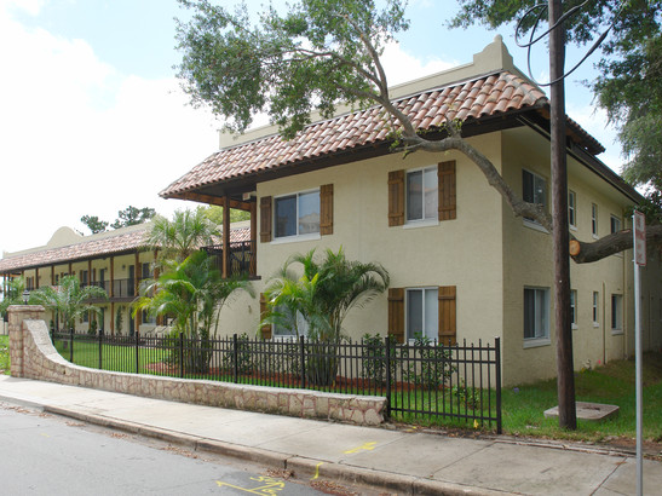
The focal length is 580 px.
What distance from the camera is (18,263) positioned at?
140ft

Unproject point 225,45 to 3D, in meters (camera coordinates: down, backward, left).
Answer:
(-3.90, -11.18, 2.03)

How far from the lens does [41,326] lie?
1638 cm

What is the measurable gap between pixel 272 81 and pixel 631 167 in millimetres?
12649

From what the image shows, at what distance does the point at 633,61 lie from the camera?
13872mm

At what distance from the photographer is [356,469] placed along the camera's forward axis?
21.8 feet

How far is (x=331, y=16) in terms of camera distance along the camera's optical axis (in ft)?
35.4

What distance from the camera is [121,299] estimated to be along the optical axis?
32.6 m

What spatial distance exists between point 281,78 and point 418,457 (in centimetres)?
794

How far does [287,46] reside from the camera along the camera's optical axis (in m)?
11.2

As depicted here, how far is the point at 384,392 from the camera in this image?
430 inches

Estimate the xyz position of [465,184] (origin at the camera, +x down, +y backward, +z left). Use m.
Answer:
(-1.37, -12.60, -2.90)

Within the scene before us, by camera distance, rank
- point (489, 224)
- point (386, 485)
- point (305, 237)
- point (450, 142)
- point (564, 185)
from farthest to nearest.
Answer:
point (305, 237) > point (489, 224) > point (450, 142) > point (564, 185) > point (386, 485)

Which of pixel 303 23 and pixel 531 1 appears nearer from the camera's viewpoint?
pixel 303 23

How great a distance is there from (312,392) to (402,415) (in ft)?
5.26

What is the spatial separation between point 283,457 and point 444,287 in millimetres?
6501

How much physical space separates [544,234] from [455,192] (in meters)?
2.91

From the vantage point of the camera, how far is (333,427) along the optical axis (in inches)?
352

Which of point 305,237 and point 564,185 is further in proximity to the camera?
point 305,237

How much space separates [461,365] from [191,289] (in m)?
7.10

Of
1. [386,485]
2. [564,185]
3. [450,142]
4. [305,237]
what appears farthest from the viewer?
[305,237]

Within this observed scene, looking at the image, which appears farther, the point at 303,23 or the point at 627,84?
the point at 627,84

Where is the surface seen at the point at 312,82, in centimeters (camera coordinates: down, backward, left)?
(-323, -1139, 36)
